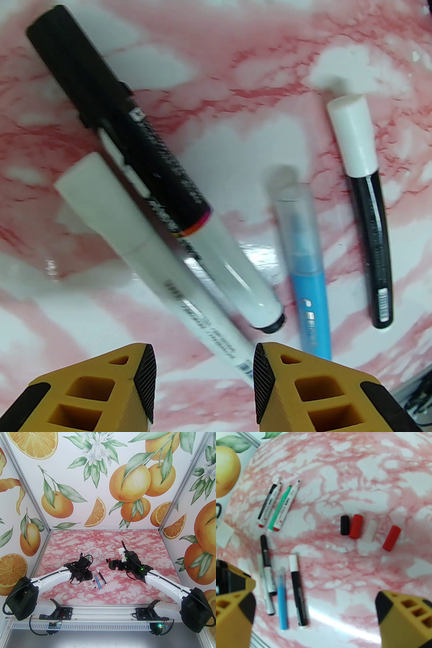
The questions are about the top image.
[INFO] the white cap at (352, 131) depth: 4.4 in
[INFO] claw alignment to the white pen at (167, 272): 0.2 in left, 0.5 in up
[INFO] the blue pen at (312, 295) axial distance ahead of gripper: 1.3 in
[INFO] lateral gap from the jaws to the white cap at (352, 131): 2.5 in right
